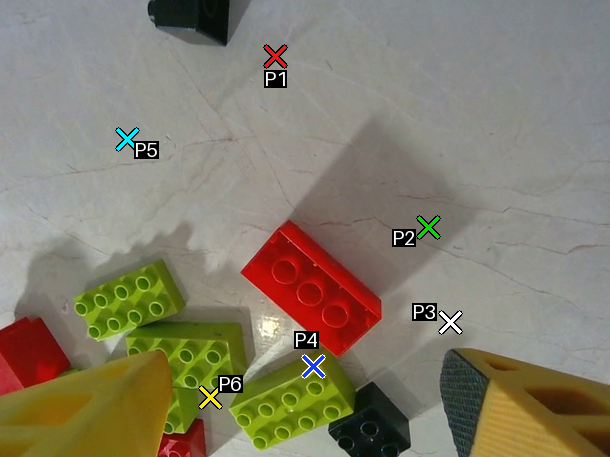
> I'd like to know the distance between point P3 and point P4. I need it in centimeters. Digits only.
7
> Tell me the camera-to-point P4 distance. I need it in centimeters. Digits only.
20
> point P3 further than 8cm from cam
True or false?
True
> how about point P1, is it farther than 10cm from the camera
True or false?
True
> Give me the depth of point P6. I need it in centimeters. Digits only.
23
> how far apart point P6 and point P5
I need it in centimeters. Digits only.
16
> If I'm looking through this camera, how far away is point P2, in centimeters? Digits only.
18
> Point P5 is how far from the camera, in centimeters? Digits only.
20
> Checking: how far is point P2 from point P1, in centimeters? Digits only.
11
